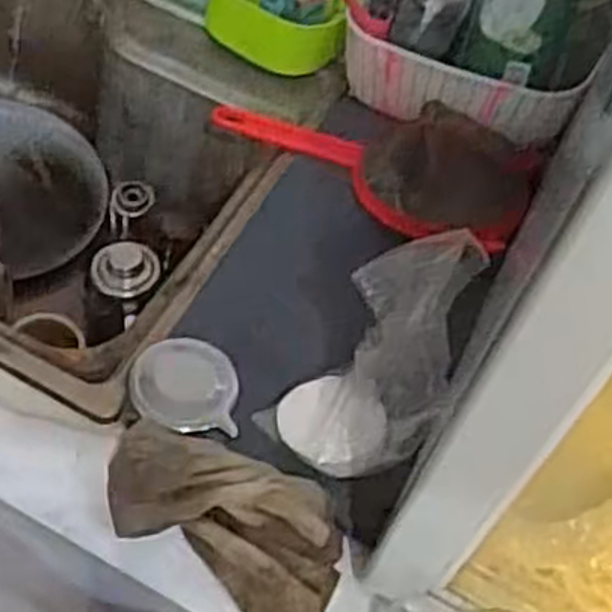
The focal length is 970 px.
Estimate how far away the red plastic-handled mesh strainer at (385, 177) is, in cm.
78.4
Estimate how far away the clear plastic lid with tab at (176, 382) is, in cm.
65.9
